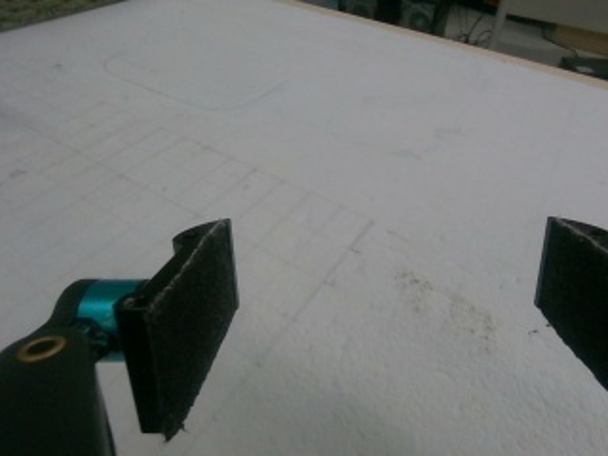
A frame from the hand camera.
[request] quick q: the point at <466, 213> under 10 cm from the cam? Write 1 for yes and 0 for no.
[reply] 0
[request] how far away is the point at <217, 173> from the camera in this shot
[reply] 24 cm
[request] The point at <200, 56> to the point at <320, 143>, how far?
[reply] 17 cm
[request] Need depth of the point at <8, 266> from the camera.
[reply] 20 cm
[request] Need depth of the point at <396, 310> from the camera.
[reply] 18 cm
